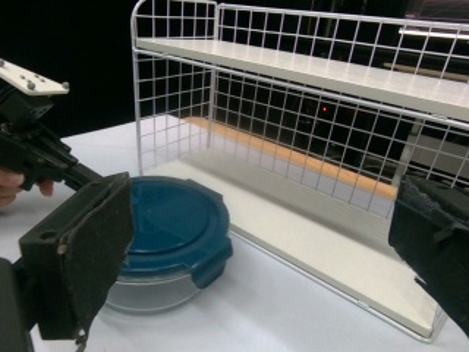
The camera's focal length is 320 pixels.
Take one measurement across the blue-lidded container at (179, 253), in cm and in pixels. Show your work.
Physical size ~ 13.5 cm
Edge pixels: (162, 310), (189, 181)
Size in the image = sqrt((189 - 162)**2 + (310 - 181)**2) = 132 px
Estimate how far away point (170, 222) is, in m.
0.293
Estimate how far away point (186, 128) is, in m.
0.701
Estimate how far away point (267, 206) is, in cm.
42.4
